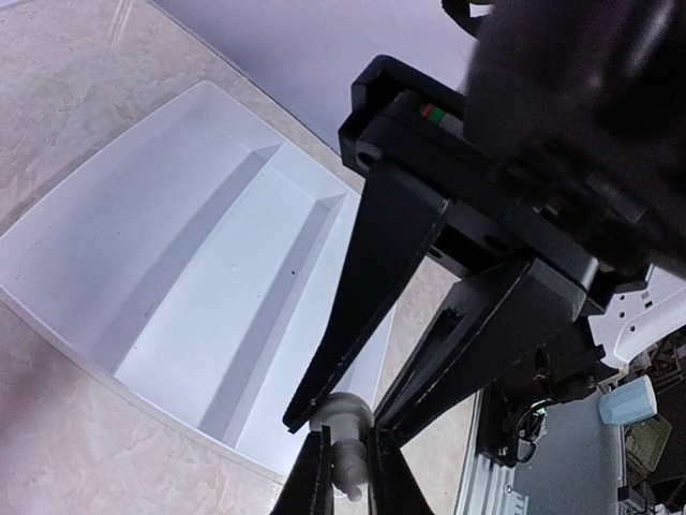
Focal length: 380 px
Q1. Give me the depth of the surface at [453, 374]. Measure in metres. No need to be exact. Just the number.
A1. 0.09

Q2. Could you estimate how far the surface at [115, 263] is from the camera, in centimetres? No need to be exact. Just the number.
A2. 23

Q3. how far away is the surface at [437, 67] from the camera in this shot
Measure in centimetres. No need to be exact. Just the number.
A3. 42

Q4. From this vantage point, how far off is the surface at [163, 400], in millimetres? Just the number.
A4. 208

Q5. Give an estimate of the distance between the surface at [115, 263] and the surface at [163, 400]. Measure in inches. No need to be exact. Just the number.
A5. 4

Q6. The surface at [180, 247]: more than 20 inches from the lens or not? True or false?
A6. False.

